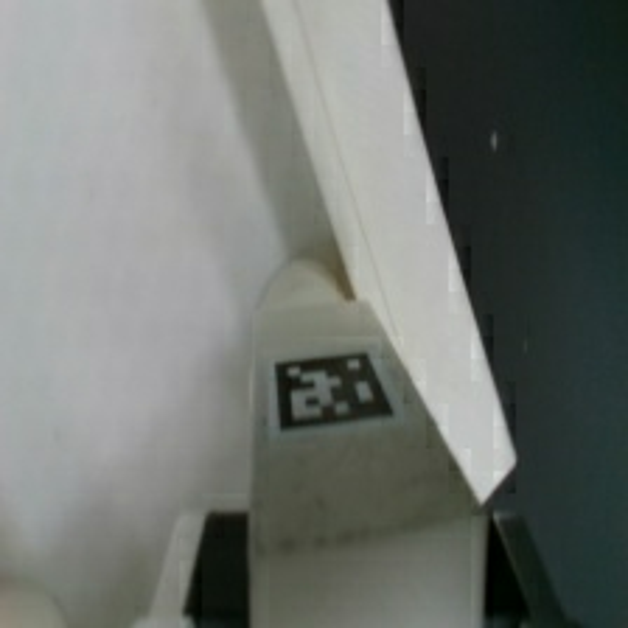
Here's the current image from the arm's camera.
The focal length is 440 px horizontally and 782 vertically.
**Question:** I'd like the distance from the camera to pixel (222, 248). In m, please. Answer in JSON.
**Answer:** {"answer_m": 0.142}

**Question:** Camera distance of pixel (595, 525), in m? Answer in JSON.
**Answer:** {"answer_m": 0.171}

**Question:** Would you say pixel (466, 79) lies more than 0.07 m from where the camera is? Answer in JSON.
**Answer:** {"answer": true}

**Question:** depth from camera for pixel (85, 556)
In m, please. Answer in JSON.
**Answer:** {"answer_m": 0.151}

